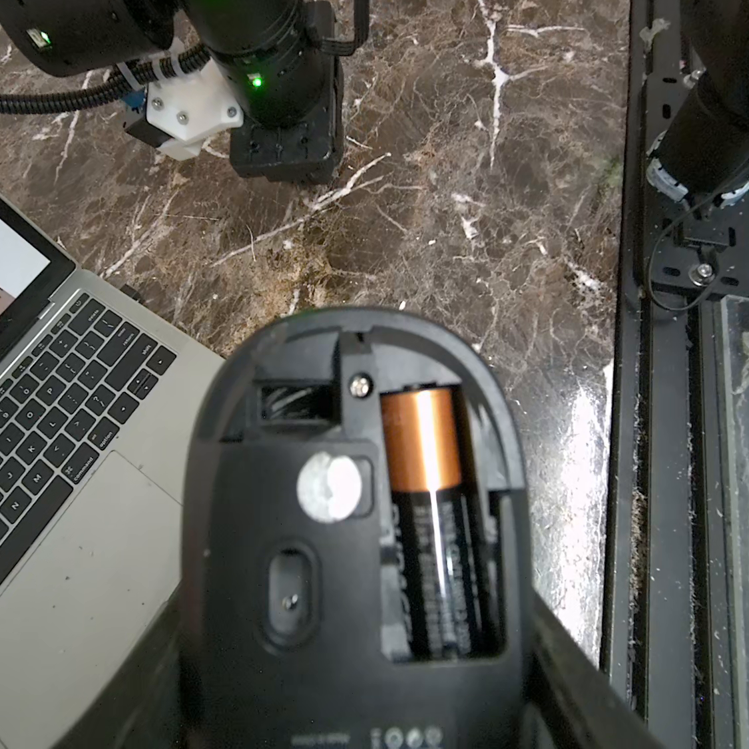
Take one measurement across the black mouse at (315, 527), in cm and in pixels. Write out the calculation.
Physical size ≈ 5.6 cm
Opposite edges: (182, 527), (529, 527)
Size in the image = 529 − 182 = 347 px
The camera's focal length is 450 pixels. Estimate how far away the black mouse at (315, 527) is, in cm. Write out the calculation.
Distance = focal length × physical size ÷ size in the image = 450 × 5.6 ÷ 347 = 7.3 cm
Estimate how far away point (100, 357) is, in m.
0.319
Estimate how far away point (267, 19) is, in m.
0.206
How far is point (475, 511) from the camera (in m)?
0.075
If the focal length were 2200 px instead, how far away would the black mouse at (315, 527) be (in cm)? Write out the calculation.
Distance = focal length × physical size ÷ size in the image = 2200 × 5.6 ÷ 347 = 35.5 cm
